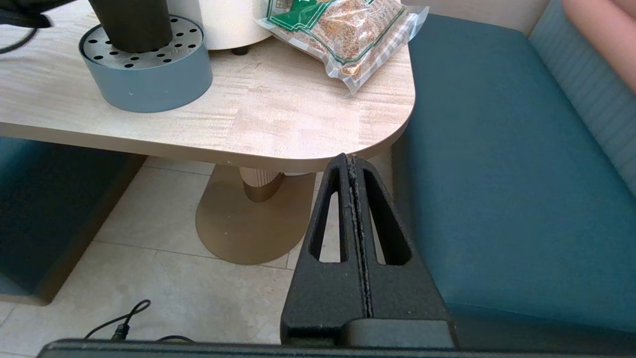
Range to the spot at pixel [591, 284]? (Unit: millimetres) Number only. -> 573
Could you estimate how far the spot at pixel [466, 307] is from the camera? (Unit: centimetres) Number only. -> 54.9
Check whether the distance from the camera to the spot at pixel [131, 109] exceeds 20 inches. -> no
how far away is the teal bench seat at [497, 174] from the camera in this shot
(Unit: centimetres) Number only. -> 73.2
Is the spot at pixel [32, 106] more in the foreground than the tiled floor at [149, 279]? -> yes
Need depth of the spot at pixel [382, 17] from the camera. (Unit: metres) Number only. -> 0.400
